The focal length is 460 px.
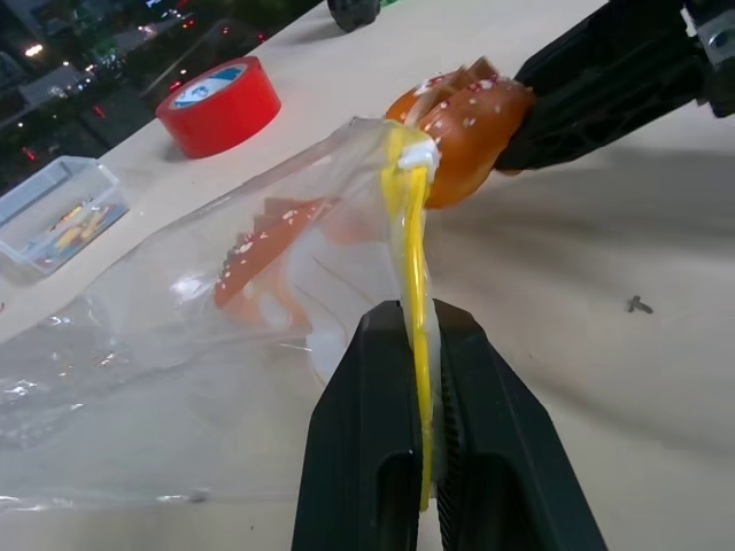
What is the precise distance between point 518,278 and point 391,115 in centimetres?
7.9

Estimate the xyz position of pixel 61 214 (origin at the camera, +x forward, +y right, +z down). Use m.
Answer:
(0.418, -0.284, -0.060)

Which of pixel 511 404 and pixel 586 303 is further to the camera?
pixel 586 303

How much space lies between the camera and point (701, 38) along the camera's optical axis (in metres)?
0.128

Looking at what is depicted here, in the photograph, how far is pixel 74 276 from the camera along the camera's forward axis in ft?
1.104

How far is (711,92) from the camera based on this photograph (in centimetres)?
13.7

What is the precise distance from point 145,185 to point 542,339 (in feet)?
1.290

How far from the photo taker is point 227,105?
394 mm

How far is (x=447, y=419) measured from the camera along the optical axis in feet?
0.217

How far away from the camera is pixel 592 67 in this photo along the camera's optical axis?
0.148 metres

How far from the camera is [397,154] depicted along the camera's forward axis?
0.319 feet

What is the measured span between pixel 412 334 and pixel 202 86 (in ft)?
1.463

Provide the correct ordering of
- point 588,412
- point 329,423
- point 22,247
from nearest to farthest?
1. point 329,423
2. point 588,412
3. point 22,247

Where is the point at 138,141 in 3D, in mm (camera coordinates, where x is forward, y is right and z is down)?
(534, -271, -162)

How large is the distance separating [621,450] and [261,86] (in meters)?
0.399

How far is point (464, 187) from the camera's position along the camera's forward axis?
0.531 ft

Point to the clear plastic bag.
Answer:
(173, 321)

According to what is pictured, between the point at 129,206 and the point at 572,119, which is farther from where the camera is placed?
the point at 129,206
